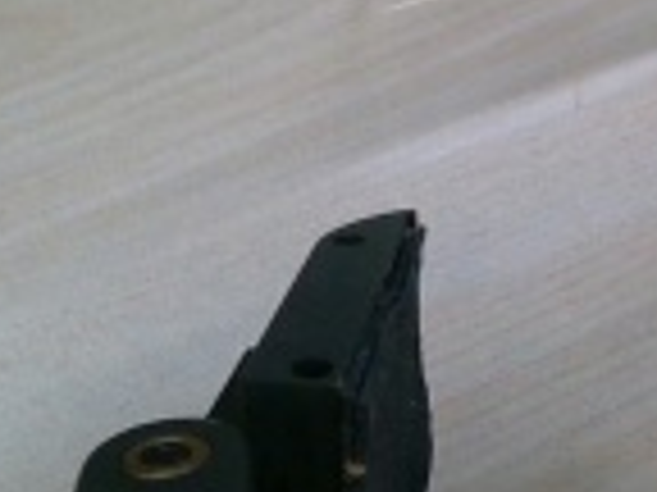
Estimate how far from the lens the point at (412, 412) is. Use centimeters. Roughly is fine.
10 centimeters

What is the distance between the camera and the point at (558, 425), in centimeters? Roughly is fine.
14 centimeters

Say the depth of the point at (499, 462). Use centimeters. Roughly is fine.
14 centimeters

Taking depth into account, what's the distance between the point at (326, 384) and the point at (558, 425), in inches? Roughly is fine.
3 inches

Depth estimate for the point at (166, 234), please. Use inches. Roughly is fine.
6 inches

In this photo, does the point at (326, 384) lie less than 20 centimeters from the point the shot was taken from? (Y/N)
Y

